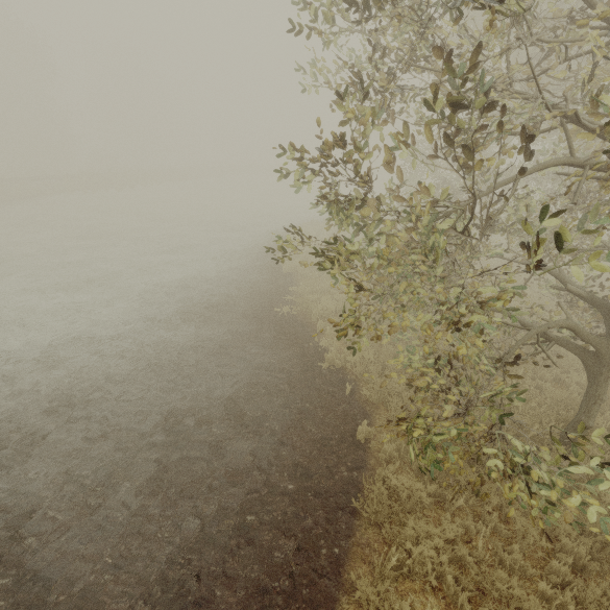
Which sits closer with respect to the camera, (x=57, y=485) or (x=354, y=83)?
(x=354, y=83)

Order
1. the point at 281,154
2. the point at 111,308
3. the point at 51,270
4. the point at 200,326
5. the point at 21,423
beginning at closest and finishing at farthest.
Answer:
the point at 281,154, the point at 21,423, the point at 200,326, the point at 111,308, the point at 51,270

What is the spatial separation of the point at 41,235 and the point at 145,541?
18.8 metres

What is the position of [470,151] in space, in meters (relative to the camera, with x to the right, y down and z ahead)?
(1.57, -1.44, 3.19)

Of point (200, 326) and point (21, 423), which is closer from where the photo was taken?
point (21, 423)

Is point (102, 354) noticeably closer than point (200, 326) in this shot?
Yes

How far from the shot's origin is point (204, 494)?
495 cm

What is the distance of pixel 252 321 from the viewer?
392 inches

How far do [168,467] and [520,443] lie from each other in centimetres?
501

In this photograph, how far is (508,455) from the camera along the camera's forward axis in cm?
346

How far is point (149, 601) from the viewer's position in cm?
374

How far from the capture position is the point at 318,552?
4279 millimetres

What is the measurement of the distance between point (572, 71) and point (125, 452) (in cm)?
785

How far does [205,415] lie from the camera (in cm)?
643

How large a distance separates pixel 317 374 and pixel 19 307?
9.48 m

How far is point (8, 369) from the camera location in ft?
24.4

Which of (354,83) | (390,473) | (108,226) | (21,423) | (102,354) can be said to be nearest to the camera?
(354,83)

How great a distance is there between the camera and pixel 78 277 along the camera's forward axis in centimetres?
1255

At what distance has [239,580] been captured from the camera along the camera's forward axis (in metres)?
3.96

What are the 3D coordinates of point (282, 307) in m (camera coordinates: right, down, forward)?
(-0.74, 0.08, 10.90)
